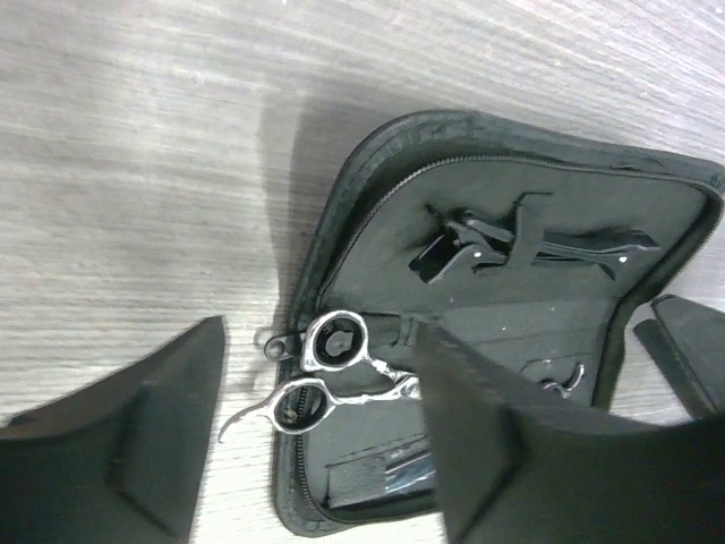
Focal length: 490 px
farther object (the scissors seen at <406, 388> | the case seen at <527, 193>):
The scissors
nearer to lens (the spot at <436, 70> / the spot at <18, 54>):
The spot at <18, 54>
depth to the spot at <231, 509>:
20.0 centimeters
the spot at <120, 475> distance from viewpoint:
7.8 centimeters
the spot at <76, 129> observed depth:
14.3 centimeters
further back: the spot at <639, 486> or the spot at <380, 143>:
The spot at <380, 143>
